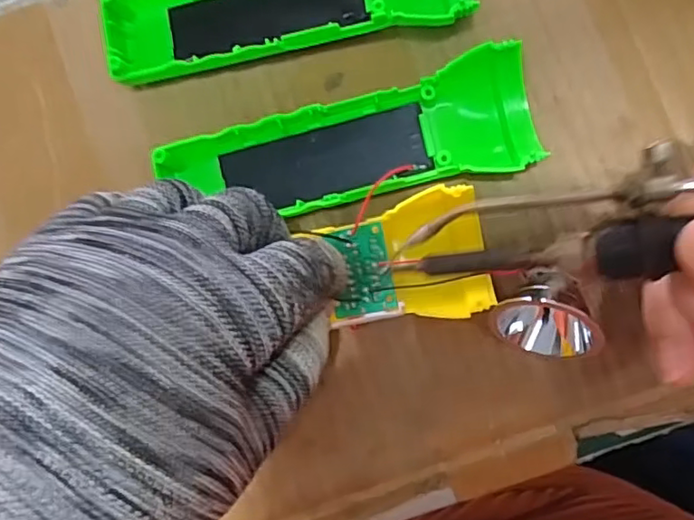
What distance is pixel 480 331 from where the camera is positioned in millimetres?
253

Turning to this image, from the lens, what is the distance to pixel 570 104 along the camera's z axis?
0.257 meters

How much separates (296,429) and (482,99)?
165 millimetres

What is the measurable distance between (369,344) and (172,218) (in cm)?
11.4

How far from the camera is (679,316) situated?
188 millimetres

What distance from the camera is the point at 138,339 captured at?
14.5 centimetres

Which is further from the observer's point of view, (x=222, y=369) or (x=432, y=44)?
(x=432, y=44)

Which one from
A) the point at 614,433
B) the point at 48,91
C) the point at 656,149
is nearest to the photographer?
the point at 656,149

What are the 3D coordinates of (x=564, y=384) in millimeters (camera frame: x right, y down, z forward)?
(93, 54, 249)

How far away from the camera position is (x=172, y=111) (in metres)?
0.285

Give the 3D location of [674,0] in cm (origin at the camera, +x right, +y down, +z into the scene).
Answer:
(14.7, -11.7, 25.8)

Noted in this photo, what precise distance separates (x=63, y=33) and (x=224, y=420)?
22.8 centimetres

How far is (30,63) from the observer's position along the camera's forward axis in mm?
292

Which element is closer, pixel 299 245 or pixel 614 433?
pixel 299 245

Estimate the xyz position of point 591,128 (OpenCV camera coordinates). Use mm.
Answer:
(107, -58, 254)

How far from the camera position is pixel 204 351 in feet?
0.485

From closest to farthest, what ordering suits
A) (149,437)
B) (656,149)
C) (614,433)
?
1. (149,437)
2. (656,149)
3. (614,433)

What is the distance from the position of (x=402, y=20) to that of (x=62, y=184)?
17.1 cm

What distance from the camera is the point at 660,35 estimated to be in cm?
25.7

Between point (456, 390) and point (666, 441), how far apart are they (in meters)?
0.247

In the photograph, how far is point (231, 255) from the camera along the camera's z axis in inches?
6.62

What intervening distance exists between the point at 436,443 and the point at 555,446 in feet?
0.167

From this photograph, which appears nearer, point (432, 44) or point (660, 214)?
point (660, 214)
